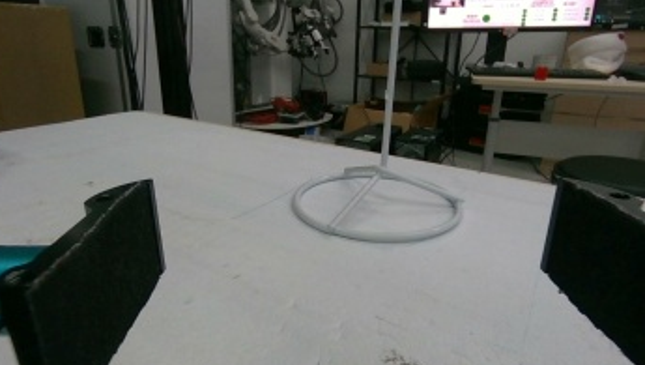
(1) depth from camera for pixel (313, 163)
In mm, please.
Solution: 442 mm
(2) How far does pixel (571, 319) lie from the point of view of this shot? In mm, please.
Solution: 209 mm
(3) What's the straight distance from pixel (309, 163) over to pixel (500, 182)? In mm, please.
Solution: 192 mm
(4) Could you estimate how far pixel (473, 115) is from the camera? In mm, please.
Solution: 2873 mm
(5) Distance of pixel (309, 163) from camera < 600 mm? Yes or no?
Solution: yes
